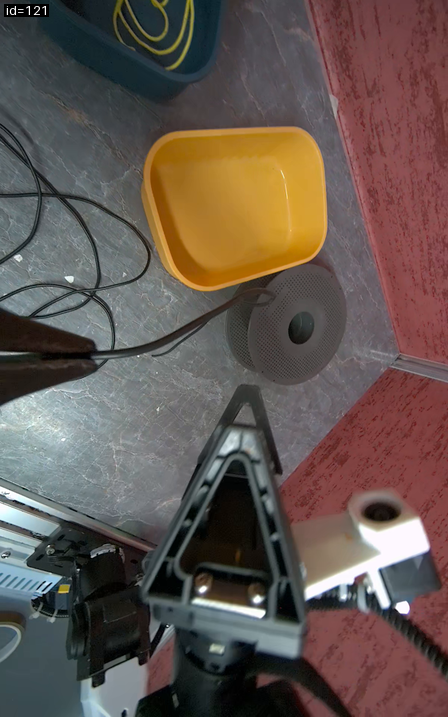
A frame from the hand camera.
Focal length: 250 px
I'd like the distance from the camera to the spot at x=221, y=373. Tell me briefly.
Roughly 44.7 centimeters from the viewpoint.

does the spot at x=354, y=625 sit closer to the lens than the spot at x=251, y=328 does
no

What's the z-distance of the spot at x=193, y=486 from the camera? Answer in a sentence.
Its depth is about 11.5 centimeters.

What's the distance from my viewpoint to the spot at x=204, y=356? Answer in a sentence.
That's 42.2 centimeters.

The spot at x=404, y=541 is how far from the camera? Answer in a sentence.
It's roughly 14.3 centimeters from the lens.

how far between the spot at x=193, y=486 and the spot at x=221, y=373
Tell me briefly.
About 33.3 centimeters apart.

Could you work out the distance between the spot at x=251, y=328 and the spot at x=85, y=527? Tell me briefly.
Straight line: 39.8 centimeters.

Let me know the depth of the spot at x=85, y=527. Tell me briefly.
40.1 centimeters, roughly.

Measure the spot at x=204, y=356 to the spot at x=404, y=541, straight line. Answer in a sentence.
It comes to 32.5 centimeters.

